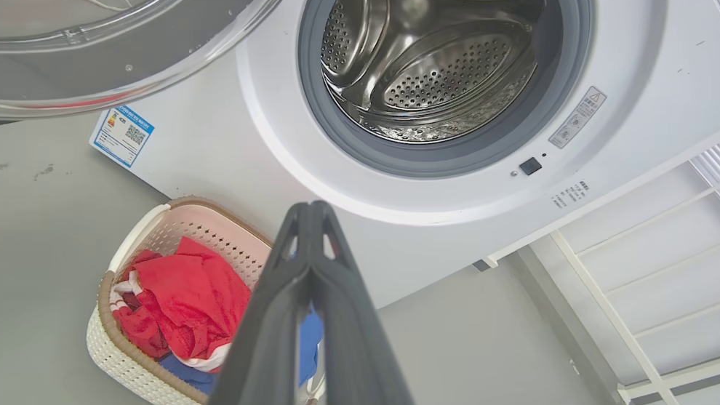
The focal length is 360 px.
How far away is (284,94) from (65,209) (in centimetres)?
36.7

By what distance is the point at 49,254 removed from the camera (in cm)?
44.1

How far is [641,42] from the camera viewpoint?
16.07 inches

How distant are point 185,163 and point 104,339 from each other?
0.934 ft

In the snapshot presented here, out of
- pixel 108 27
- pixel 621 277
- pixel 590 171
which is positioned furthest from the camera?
pixel 621 277

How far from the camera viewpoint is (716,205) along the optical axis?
149.0cm

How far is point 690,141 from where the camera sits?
464 mm

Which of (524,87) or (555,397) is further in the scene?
(555,397)

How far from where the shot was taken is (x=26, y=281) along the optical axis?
407 mm

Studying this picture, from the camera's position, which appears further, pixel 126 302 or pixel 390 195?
pixel 390 195

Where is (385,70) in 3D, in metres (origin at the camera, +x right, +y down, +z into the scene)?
(0.056, -0.308, 0.829)

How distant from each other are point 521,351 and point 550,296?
0.560 meters

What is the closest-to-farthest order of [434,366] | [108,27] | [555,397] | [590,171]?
1. [108,27]
2. [590,171]
3. [434,366]
4. [555,397]

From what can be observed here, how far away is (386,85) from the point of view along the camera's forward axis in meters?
0.850

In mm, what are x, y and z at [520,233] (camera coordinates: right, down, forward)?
(244, 47, 573)

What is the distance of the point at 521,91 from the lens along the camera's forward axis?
487mm

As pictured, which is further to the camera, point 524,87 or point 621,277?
point 621,277

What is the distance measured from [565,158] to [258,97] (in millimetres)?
431

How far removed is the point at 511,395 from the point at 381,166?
3.115 feet

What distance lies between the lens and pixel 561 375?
1469 mm

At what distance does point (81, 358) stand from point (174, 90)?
0.366 metres

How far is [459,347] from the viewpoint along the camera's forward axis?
106.1 cm

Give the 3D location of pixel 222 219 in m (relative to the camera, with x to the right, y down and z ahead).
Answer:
(-0.205, 0.026, 0.517)
